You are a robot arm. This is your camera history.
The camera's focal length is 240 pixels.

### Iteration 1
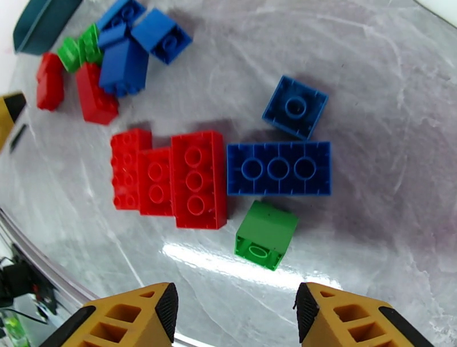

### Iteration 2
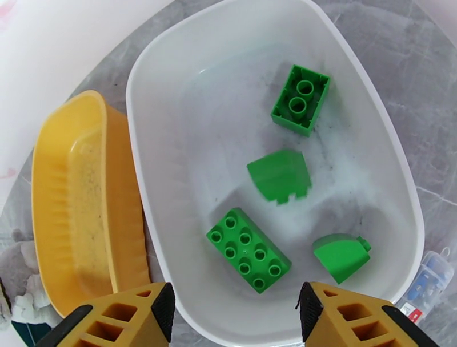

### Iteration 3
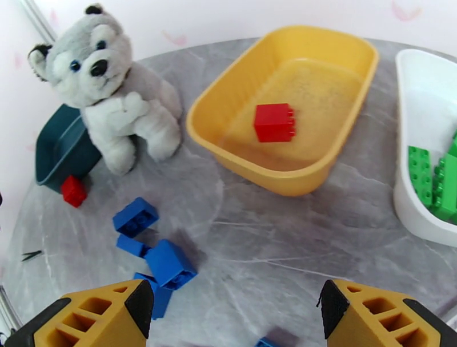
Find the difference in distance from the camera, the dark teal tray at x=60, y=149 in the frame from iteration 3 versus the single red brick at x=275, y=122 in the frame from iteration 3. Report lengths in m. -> Around 0.202 metres deeper.
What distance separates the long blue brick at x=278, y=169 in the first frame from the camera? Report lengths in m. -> Somewhere near 0.145 metres.
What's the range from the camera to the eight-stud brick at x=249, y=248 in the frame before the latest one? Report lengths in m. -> Roughly 0.171 metres from the viewpoint.
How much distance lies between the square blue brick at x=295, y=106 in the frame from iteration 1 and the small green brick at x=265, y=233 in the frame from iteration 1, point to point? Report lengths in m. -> Somewhere around 0.079 metres.
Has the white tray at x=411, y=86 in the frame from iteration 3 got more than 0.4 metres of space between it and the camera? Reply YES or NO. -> NO.
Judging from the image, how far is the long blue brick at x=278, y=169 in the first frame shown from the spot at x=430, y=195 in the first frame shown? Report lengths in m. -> The distance is about 0.120 metres.
